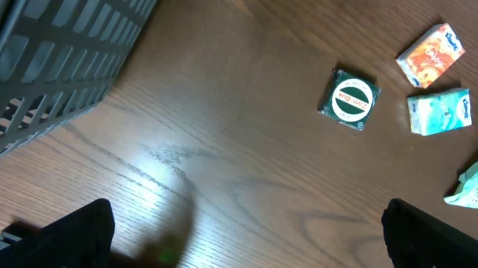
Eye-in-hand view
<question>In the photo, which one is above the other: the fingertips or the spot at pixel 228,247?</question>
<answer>The fingertips.</answer>
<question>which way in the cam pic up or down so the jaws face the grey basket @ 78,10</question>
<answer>Up.</answer>
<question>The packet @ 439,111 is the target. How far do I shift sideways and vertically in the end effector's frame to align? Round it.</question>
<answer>Right: 0.26 meters, then down: 0.08 meters.</answer>
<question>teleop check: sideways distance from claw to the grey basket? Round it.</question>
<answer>Left: 0.10 meters.</answer>
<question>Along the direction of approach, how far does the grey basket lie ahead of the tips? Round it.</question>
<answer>Roughly 0.11 meters.</answer>
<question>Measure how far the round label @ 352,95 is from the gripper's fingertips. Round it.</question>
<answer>Roughly 0.31 meters.</answer>
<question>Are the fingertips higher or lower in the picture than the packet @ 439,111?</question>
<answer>Lower.</answer>
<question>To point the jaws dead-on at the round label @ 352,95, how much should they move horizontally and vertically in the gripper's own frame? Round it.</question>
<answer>Right: 0.14 meters, then down: 0.06 meters.</answer>
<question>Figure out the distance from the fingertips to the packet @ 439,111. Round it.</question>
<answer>Roughly 0.38 meters.</answer>
